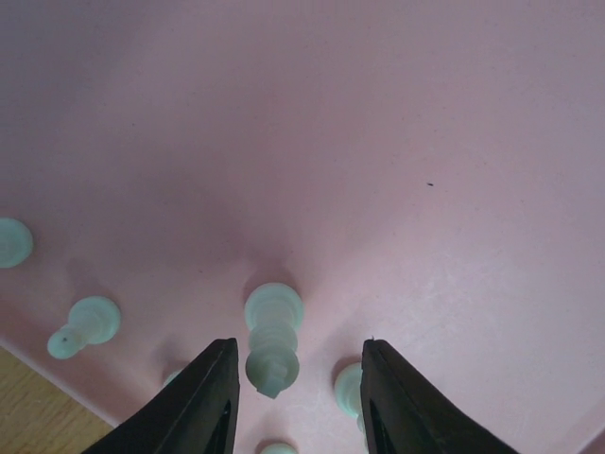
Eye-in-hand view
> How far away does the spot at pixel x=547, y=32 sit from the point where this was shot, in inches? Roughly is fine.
Approx. 5 inches.
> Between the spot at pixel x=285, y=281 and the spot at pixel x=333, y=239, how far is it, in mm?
Approx. 22 millimeters.
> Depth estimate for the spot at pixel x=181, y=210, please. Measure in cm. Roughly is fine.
Approx. 12 centimeters.
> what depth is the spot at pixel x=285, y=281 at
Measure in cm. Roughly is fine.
Approx. 13 centimeters.
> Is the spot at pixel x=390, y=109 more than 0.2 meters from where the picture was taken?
No.
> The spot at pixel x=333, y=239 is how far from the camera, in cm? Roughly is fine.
Approx. 12 centimeters.
